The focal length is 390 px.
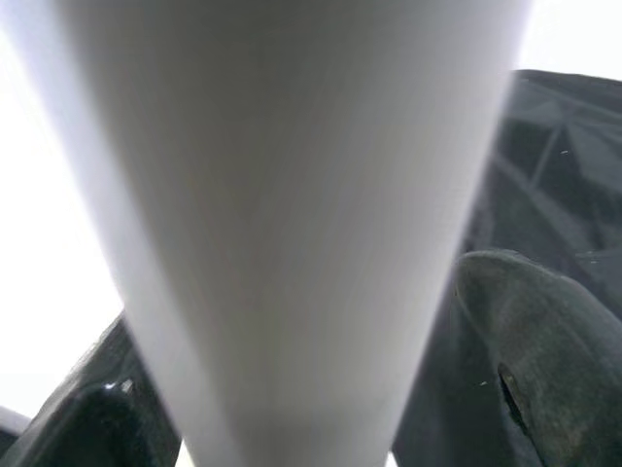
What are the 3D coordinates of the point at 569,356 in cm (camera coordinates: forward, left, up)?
(6.4, -4.2, -2.1)

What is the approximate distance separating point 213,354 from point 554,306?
0.100 metres

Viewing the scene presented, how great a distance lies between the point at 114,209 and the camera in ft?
0.500

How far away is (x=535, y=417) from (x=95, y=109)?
0.164 meters

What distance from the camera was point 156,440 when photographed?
69 mm

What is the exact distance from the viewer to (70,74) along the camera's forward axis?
0.154 m

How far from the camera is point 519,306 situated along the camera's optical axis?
0.242 feet

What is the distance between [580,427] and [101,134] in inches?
6.55

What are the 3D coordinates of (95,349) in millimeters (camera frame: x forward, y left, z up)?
(67, 37, -21)

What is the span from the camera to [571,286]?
2.79 inches

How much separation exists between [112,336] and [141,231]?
0.085 metres

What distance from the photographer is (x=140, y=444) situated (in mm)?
65

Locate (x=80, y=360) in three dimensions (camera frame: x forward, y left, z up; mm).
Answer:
(65, 39, -22)

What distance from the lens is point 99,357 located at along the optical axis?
65 millimetres

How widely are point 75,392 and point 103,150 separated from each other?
0.116 meters

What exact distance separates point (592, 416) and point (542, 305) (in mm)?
18

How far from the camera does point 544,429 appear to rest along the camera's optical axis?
0.066 meters

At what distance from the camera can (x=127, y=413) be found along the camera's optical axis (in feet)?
0.201
